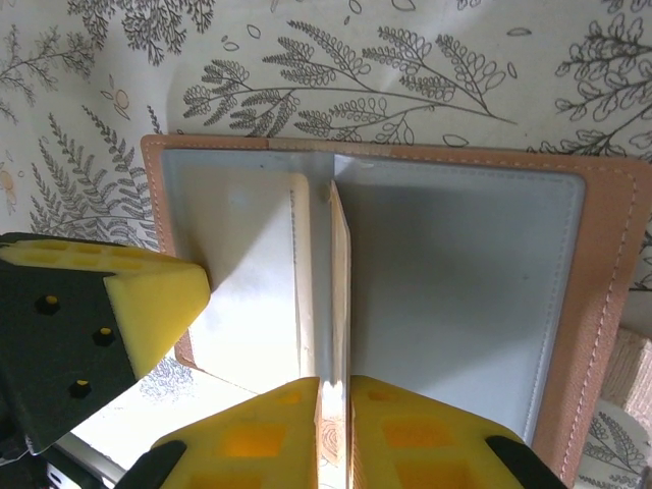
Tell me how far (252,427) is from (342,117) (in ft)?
0.280

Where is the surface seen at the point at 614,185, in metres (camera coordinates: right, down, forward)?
(0.064, -0.013, 0.088)

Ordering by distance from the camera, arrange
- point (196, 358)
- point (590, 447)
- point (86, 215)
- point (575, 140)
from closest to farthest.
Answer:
point (575, 140), point (590, 447), point (196, 358), point (86, 215)

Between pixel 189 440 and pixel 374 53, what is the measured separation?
10.0 centimetres

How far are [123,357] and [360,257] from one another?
0.260 feet

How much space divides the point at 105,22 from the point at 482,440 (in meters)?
0.184

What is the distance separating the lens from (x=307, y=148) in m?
0.124

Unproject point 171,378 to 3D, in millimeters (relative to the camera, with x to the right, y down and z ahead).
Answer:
(-82, 70, 207)

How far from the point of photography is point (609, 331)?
0.323 ft

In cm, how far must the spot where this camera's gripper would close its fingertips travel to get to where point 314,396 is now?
1.6

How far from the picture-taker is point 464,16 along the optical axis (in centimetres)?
9.4

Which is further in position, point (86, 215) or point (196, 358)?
point (86, 215)

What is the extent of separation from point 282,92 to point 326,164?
0.028 m

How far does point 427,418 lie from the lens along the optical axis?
70 mm

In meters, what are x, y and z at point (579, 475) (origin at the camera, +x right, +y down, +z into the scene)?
(0.073, 0.067, 0.114)

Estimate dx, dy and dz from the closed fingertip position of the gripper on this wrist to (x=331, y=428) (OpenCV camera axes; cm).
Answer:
(0.0, 3.7, 6.3)

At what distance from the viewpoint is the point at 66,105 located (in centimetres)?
17.9

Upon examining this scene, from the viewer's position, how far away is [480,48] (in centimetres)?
9.4

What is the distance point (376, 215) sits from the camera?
0.385 ft

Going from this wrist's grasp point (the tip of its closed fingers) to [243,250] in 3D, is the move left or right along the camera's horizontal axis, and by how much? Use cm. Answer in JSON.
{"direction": "left", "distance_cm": 3.1}

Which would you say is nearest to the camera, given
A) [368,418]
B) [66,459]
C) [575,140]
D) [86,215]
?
[368,418]

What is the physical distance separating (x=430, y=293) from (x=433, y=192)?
3.0cm

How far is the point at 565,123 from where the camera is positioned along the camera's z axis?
9.1 cm

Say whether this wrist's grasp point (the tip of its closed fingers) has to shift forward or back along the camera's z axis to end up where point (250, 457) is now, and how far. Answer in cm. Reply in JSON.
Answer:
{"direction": "back", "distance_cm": 3.5}

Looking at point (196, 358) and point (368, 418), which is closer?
point (368, 418)

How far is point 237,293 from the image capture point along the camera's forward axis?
0.149 m
